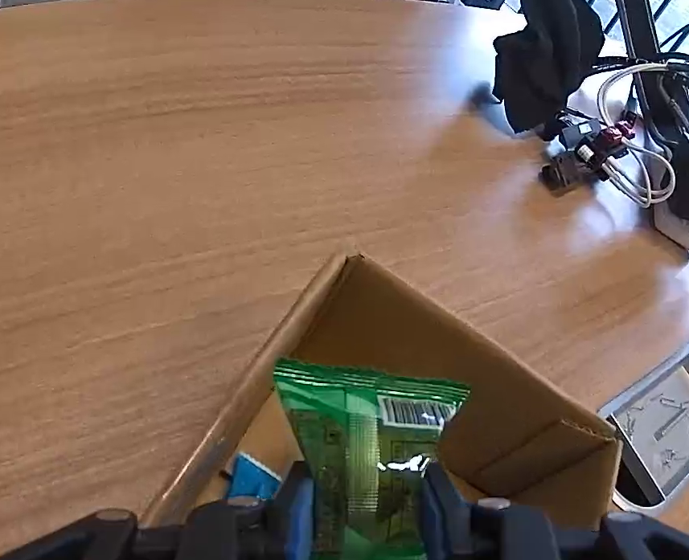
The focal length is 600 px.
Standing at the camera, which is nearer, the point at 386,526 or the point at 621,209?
the point at 386,526

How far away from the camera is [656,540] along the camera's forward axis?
0.081 m

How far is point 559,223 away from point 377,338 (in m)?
0.311

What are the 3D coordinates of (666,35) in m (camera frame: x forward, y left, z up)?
(1.596, -1.006, 0.803)

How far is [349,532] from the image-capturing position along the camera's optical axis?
5.36 inches

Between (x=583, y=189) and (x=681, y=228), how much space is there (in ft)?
0.401

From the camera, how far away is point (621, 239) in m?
0.547

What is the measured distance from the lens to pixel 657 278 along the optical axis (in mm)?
532

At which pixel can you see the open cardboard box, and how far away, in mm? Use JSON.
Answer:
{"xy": [525, 397], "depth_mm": 259}

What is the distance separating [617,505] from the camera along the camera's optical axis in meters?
0.351

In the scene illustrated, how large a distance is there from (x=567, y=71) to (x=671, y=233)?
20.7cm

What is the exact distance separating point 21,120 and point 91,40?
0.412 ft

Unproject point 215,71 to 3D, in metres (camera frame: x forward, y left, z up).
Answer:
(0.485, 0.110, 0.179)

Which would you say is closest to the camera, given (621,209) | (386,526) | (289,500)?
(289,500)

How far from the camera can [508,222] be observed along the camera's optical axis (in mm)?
491

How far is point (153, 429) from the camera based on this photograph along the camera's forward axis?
283 millimetres

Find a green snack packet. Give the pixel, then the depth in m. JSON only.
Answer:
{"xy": [367, 464], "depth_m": 0.142}

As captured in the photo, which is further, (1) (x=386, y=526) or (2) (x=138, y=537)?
(1) (x=386, y=526)

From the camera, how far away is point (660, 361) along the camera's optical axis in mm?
458
